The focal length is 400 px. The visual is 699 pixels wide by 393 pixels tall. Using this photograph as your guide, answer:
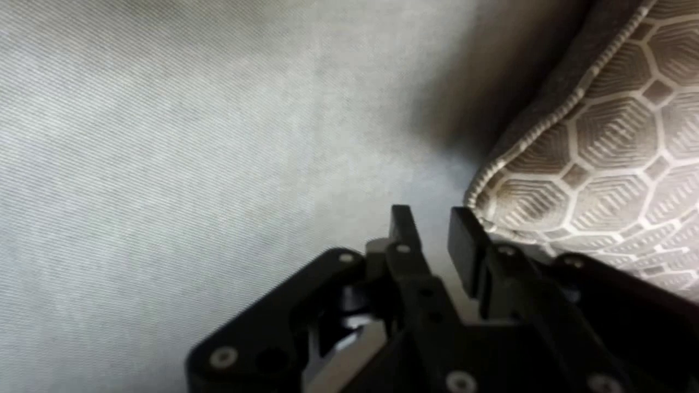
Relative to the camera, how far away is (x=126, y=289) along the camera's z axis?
196mm

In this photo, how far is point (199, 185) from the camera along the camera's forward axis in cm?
19.9

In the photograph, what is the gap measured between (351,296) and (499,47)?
0.796ft

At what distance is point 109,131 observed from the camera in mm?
170

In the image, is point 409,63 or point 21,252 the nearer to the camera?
point 21,252

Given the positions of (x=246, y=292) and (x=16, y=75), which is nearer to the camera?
(x=16, y=75)

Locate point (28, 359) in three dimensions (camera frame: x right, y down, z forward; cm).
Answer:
(-14.6, 7.3, 18.1)

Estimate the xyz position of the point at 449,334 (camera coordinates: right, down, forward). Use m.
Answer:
(0.020, 0.028, 0.082)

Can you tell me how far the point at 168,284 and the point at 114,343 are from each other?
1.52 inches

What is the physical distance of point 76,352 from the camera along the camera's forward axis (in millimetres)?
192

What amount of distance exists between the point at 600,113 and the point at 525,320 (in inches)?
7.07

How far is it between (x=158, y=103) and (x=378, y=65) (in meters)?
0.12

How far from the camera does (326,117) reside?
8.88 inches

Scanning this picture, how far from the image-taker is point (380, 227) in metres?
0.28

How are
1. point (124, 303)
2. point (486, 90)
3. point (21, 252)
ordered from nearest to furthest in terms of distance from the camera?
point (21, 252)
point (124, 303)
point (486, 90)

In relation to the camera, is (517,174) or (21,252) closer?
(21,252)

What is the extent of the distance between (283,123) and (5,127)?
113 mm

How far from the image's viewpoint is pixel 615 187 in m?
0.23

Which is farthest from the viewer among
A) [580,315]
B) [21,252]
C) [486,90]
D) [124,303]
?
[486,90]

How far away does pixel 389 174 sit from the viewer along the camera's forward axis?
265mm

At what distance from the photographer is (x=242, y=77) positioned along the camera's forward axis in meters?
0.19

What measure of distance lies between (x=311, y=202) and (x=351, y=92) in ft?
0.22

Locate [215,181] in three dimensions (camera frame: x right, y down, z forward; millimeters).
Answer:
(-69, -8, 203)
